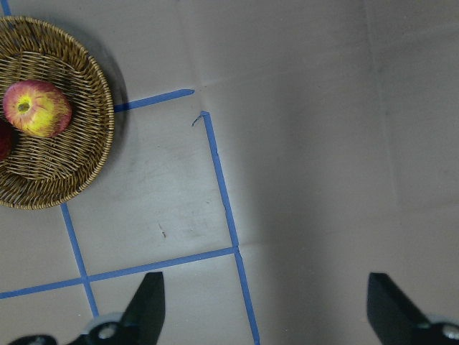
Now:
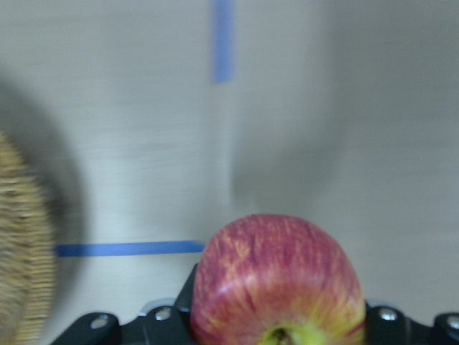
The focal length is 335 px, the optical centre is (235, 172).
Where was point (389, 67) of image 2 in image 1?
out of view
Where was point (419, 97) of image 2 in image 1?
out of view
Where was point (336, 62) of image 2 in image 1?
out of view
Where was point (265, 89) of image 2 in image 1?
out of view
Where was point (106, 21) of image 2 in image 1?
out of view
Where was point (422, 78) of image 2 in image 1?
out of view
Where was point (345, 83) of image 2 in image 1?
out of view
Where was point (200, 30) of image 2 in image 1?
out of view
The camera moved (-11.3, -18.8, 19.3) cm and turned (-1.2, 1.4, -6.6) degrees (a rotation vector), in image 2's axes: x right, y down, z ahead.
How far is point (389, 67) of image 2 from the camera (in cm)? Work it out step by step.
Match in image 1: out of view, so can't triangulate
Depth by eye: about 23.2 cm
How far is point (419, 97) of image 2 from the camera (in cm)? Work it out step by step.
Match in image 1: out of view, so can't triangulate
Depth by eye: about 23.5 cm
